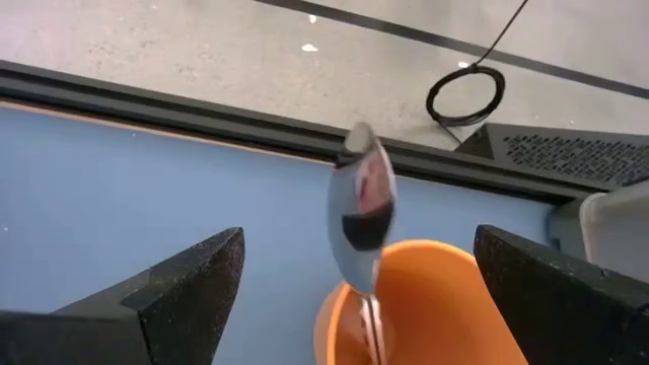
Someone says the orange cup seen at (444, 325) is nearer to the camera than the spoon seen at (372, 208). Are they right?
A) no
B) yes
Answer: A
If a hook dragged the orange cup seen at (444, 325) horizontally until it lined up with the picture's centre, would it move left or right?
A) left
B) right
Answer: A
